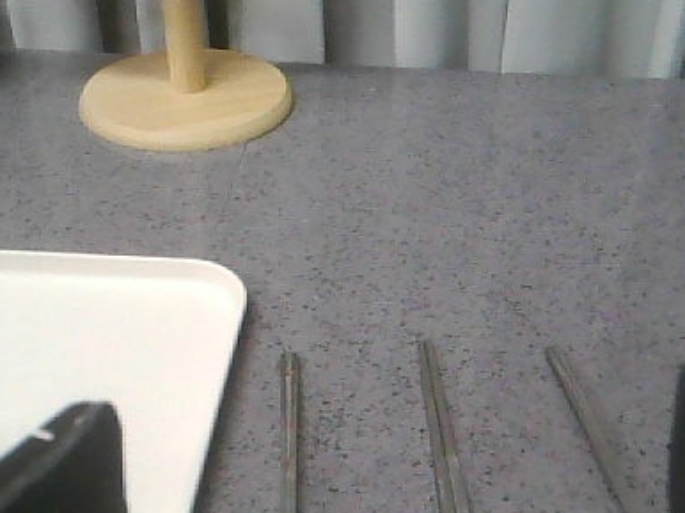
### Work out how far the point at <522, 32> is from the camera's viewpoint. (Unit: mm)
688

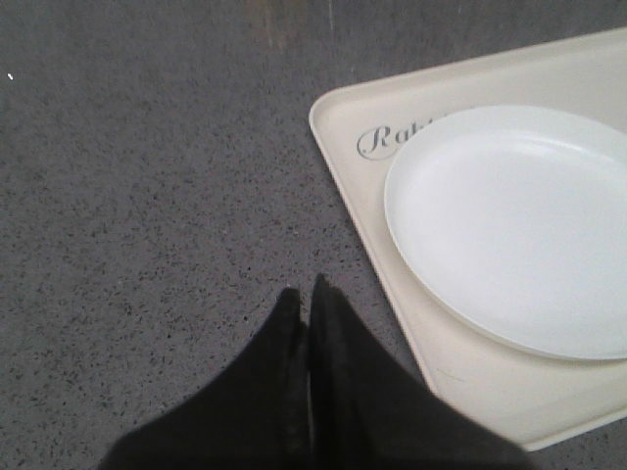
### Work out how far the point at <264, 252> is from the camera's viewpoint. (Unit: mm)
287

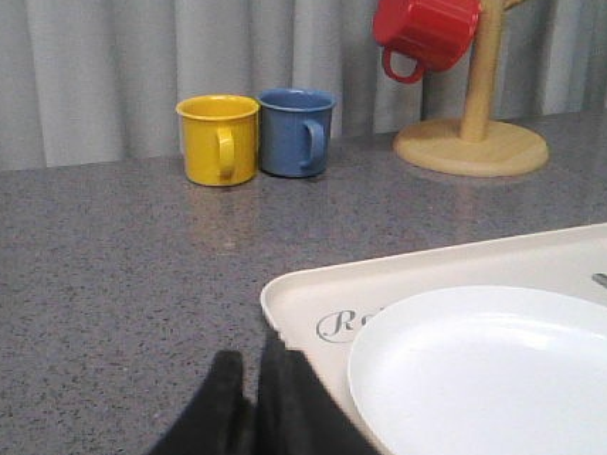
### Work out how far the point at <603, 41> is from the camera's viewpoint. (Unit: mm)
852

